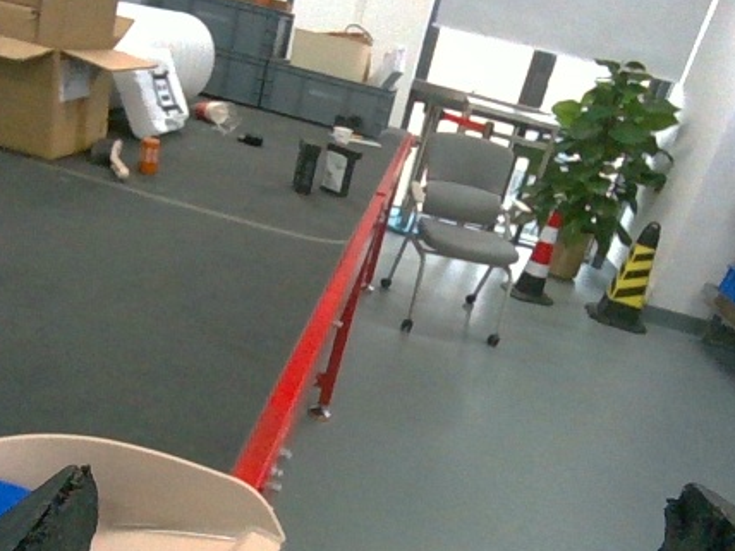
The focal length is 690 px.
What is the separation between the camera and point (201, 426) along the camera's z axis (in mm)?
752

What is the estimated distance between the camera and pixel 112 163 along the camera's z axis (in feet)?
5.120

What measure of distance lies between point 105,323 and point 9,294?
0.141 meters

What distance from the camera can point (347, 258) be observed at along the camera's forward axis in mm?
1358

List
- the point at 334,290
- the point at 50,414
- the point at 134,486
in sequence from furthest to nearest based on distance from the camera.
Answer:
the point at 334,290
the point at 50,414
the point at 134,486

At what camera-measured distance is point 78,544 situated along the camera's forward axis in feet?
0.302

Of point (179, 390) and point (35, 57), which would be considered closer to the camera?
point (179, 390)

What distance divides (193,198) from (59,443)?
1.219 metres

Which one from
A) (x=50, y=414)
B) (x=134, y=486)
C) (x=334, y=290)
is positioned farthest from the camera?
(x=334, y=290)

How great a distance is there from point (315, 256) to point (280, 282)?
0.613 ft

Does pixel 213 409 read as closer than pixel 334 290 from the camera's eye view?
Yes

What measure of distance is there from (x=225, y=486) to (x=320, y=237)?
1138mm

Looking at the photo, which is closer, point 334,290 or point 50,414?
point 50,414

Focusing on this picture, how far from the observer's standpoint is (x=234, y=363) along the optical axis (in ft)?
2.917

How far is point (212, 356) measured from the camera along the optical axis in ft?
2.931

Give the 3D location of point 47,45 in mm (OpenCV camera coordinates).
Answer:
(-678, -487, 1445)

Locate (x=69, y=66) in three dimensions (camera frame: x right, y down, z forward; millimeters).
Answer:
(-649, -456, 1486)

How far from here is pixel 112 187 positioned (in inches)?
56.42

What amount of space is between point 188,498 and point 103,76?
1.534m

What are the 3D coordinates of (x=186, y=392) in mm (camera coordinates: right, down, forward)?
(-217, 140, 804)

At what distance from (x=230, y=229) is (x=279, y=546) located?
1102mm

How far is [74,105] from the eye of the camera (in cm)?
154.0

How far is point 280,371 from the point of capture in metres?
0.899
